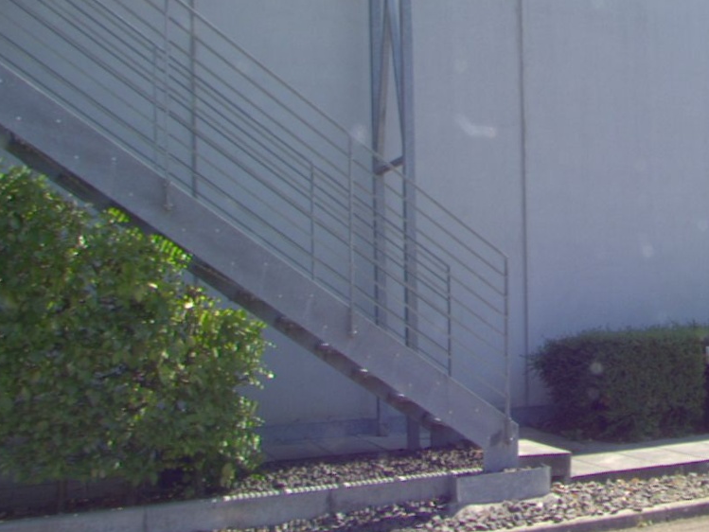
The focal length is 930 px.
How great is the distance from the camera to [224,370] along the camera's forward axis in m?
5.52

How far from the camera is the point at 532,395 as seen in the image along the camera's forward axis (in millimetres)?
8480

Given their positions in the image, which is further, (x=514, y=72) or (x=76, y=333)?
(x=514, y=72)

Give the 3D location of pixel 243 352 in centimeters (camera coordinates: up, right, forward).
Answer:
(-48, -60, 560)

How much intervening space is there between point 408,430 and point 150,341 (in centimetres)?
324

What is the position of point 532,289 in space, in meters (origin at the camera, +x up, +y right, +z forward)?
(-0.21, 1.66, 8.55)

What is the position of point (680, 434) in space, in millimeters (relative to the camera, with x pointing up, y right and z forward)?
(-1388, 2765, 7576)

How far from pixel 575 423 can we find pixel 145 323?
13.2 feet

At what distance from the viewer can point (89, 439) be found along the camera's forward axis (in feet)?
19.1

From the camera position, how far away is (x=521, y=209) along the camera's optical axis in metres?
8.51

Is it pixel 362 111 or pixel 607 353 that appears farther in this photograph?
pixel 362 111

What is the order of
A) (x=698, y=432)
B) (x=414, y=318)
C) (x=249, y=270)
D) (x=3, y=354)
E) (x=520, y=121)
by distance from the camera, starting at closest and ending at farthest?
1. (x=3, y=354)
2. (x=249, y=270)
3. (x=414, y=318)
4. (x=698, y=432)
5. (x=520, y=121)

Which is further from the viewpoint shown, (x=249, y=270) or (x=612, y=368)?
(x=612, y=368)

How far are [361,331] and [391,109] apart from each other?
2.96 meters

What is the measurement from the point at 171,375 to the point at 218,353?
284 millimetres

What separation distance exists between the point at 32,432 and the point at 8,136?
1930mm

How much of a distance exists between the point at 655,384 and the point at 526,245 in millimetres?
1826

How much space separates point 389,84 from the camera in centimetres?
790

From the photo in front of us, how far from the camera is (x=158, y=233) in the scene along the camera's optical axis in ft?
19.9

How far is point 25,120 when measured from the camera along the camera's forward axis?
5.33 meters

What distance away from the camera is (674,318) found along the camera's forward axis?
8.91m

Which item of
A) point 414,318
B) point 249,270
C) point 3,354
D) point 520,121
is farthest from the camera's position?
point 520,121

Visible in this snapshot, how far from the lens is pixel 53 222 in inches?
207
